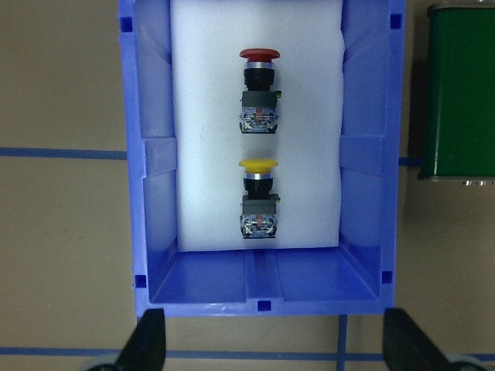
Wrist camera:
(1) how much to nudge the hand left or right for the red-capped button
Measure in mm. A rough figure will do. Write numbers in words.
Solution: Left: seven millimetres
(2) find the forward offset of the red-capped button from the fingertips along the gripper's axis
Measure in mm. A rough figure will do. Write numbers in words.
Solution: One hundred eighty-six millimetres
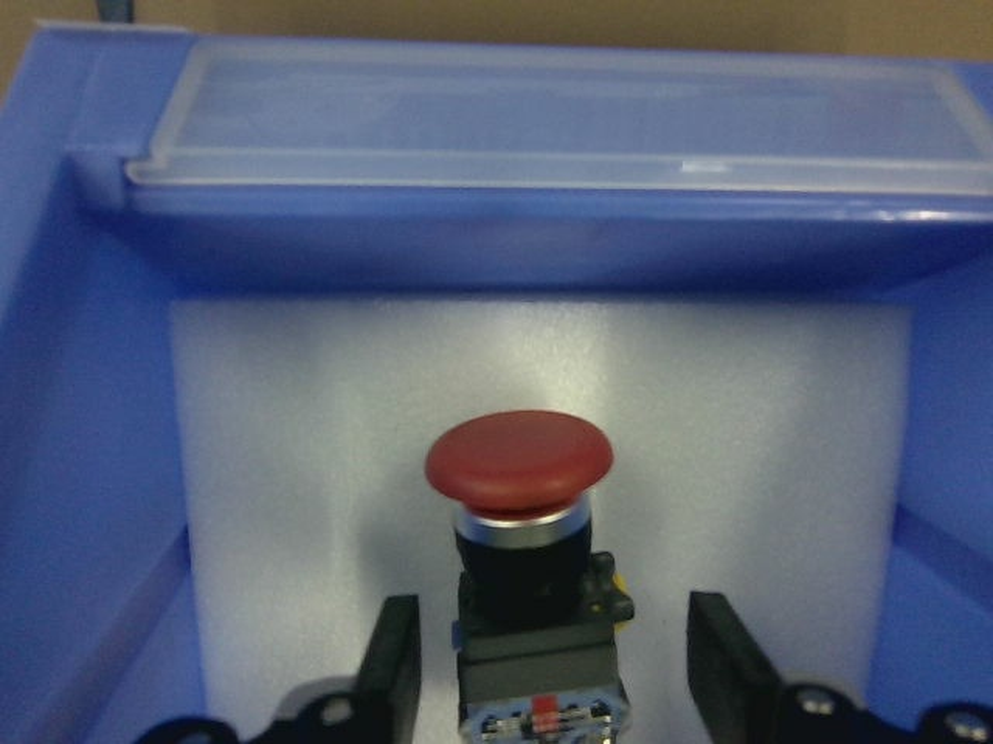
(3) how much to nudge the hand left or right for the red-capped button seen at (515,464)
Measure in mm. A rough figure will do. Write numbers in words.
Solution: Left: eight millimetres
